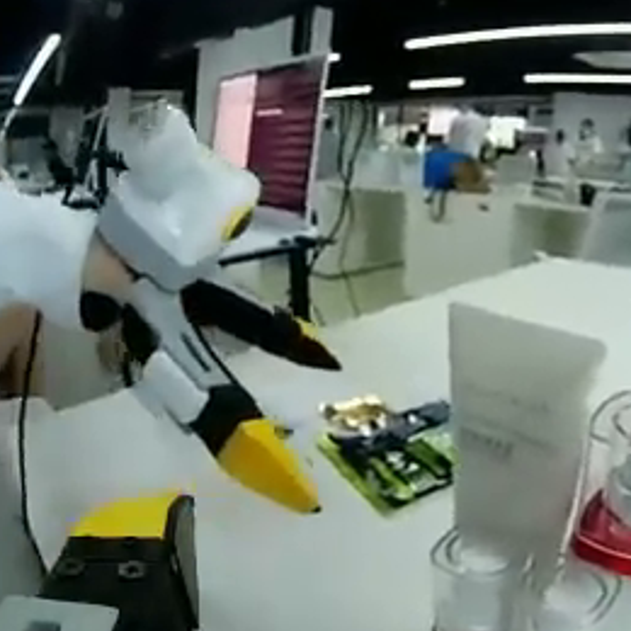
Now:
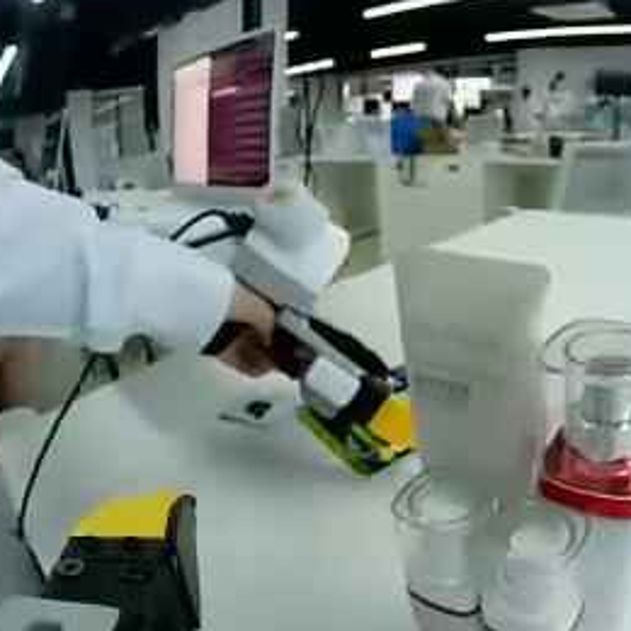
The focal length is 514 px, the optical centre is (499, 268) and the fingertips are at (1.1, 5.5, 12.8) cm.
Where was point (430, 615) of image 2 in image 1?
out of view
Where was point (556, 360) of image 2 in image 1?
[604, 430]
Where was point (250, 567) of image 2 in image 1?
[263, 587]
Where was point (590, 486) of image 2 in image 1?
[622, 548]
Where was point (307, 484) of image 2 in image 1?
[323, 512]
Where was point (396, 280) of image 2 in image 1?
[450, 335]
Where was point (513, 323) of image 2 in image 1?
[563, 390]
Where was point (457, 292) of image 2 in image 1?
[512, 356]
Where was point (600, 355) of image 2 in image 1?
out of view
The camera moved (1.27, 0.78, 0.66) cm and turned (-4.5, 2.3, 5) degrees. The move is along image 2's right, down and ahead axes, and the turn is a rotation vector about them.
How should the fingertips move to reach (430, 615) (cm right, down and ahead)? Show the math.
Match in image 1: out of view, so can't triangulate
Depth by eye ~ 14.6 cm
Right of the camera ~ -2.4 cm
Down from the camera ~ 11.9 cm
From the fingertips = (right, down, depth) - fingertips = (-2.4, 11.9, 14.6) - (1.1, 5.5, 12.8) = (-3.5, 6.4, 1.8) cm
Between the fingers? no
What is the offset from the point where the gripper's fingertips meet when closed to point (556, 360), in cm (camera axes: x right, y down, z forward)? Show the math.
Match in image 1: (604, 430)
Lens distortion: too large to triangulate
Depth by eye ~ 14.7 cm
Right of the camera = (x - centre x) * depth / focal length = (556 - 499) * 14.7 / 514 = 1.6 cm
Down from the camera = (y - centre y) * depth / focal length = (360 - 268) * 14.7 / 514 = 2.6 cm
From the fingertips = (right, down, depth) - fingertips = (1.6, 2.6, 14.7) - (1.1, 5.5, 12.8) = (0.5, -2.9, 1.9) cm
Between the fingers? no
